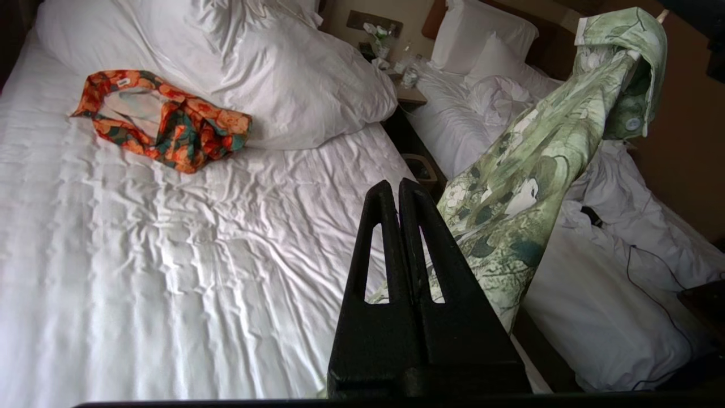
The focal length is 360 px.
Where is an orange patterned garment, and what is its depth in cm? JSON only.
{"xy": [164, 121], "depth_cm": 93.2}
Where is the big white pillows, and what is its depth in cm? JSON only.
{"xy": [294, 74], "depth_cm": 110.6}
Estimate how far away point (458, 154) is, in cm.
182.0
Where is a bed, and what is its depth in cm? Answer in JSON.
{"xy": [169, 255], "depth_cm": 79.3}
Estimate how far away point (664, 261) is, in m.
1.373
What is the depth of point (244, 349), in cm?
70.2
